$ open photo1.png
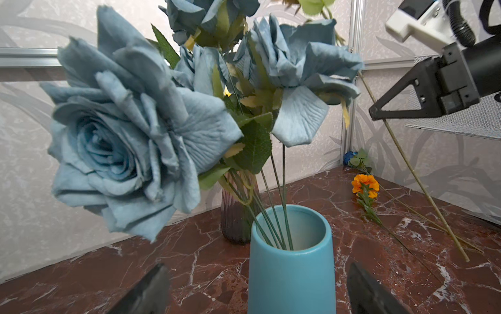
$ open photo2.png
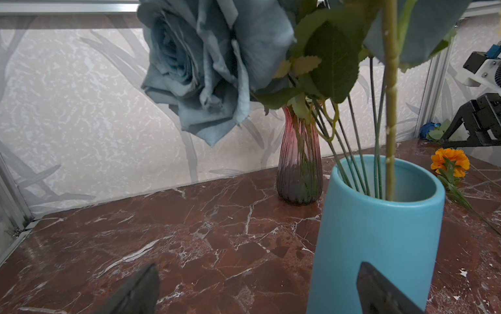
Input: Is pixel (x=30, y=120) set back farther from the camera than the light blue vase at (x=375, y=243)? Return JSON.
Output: {"value": true}
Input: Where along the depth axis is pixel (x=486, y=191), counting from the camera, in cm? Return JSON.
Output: {"value_cm": 47.8}
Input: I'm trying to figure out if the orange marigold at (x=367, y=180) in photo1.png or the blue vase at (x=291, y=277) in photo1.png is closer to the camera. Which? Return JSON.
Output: {"value": "blue vase"}
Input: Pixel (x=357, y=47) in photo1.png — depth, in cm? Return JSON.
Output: {"value_cm": 80.0}
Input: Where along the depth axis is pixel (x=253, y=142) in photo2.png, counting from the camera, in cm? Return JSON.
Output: {"value_cm": 63.9}
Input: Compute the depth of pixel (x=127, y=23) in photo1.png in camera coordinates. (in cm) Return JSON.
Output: {"value_cm": 9.0}
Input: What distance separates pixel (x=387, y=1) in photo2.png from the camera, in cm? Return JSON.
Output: {"value_cm": 6.8}
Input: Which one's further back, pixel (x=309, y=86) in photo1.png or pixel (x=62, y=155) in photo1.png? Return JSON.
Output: {"value": "pixel (x=309, y=86) in photo1.png"}
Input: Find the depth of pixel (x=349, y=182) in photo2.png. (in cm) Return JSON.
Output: {"value_cm": 17.4}
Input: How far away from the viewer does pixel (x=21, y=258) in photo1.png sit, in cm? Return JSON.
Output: {"value_cm": 49.0}
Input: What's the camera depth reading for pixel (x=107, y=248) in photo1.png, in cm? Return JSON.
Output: {"value_cm": 51.8}
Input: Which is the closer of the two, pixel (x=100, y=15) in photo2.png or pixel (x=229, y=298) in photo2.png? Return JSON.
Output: {"value": "pixel (x=229, y=298) in photo2.png"}
